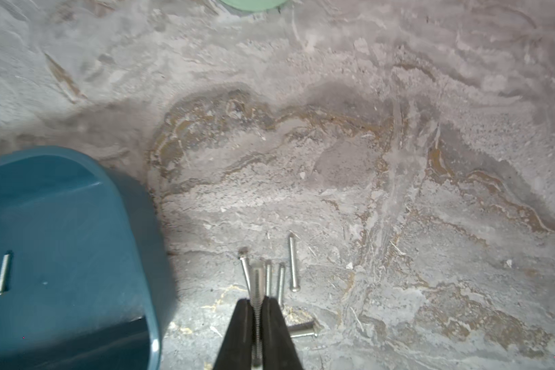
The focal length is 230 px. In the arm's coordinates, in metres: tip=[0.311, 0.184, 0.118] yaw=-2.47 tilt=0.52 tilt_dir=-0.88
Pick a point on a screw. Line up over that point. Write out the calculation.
Screw: pixel (295, 286)
Where the gripper would land: (262, 247)
Gap right in the image ≈ 0.030 m
Gap up in the image ≈ -0.030 m
Image right, in the arm's axes = (cos(yaw), sin(yaw)) = (cos(-2.47), sin(-2.47)) = (-0.783, -0.622)
Image up, in the arm's axes = (-sin(yaw), cos(yaw)) = (0.622, -0.783)
Move = gap right × image right + gap up × image up = 0.030 × (-0.783, -0.622) + (-0.030) × (0.622, -0.783) = (-0.042, 0.005) m
New position = tip + move = (0.311, 0.184) + (-0.042, 0.005) = (0.269, 0.189) m
Length of the move = √((-0.042)² + 0.005²) = 0.042 m
Lined up before the move (within 0.02 m)? 0.042 ≥ 0.02, so no
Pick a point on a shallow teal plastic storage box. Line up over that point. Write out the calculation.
Shallow teal plastic storage box: pixel (74, 327)
Where the gripper would land: (262, 247)
Gap right in the image ≈ -0.166 m
Gap up in the image ≈ -0.066 m
Image right, in the arm's axes = (cos(yaw), sin(yaw)) = (cos(-2.47), sin(-2.47)) = (-0.783, -0.622)
Image up, in the arm's axes = (-sin(yaw), cos(yaw)) = (0.622, -0.783)
Move = gap right × image right + gap up × image up = -0.166 × (-0.783, -0.622) + (-0.066) × (0.622, -0.783) = (0.089, 0.155) m
New position = tip + move = (0.311, 0.184) + (0.089, 0.155) = (0.400, 0.339) m
Length of the move = √(0.089² + 0.155²) = 0.179 m
Lined up before the move (within 0.02 m)? 0.179 ≥ 0.02, so no
